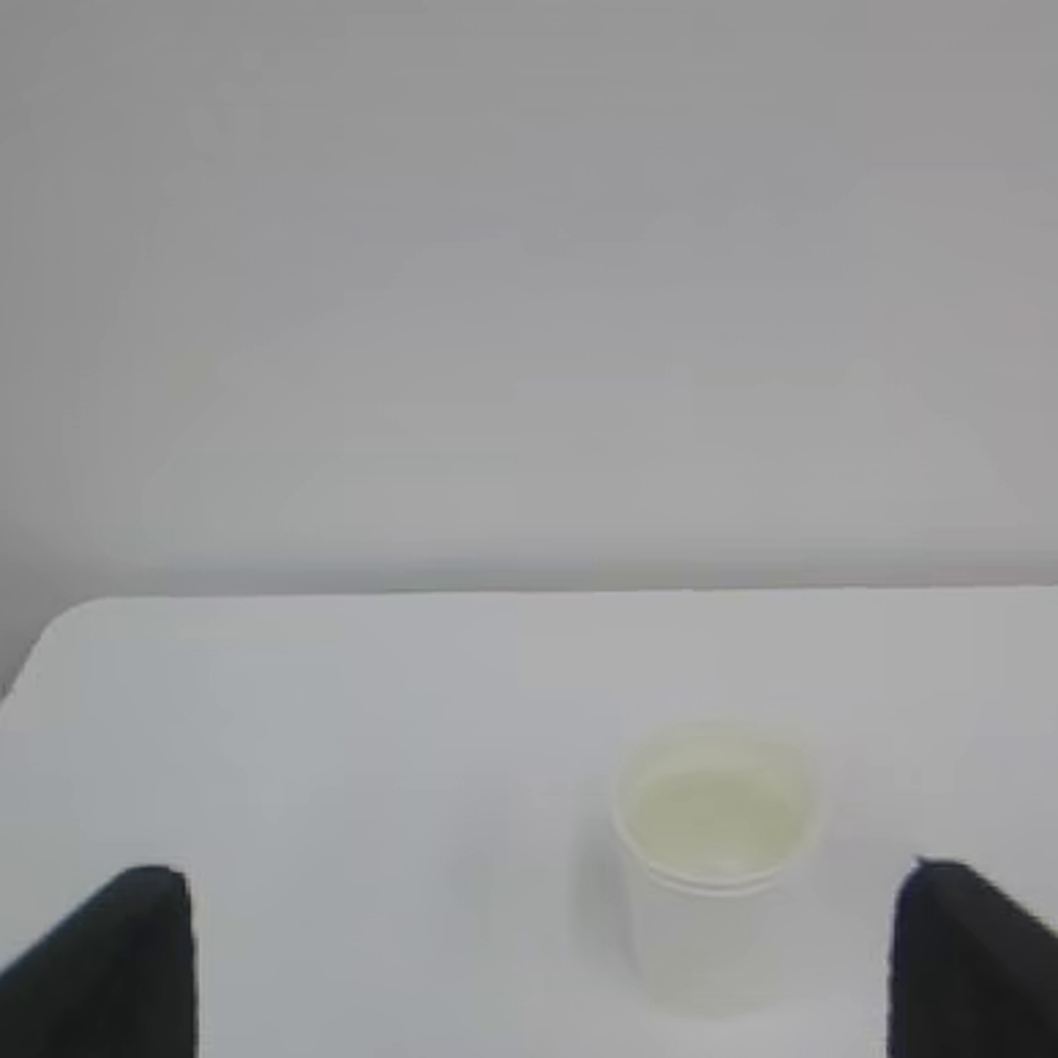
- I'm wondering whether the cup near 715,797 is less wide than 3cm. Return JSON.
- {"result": false}
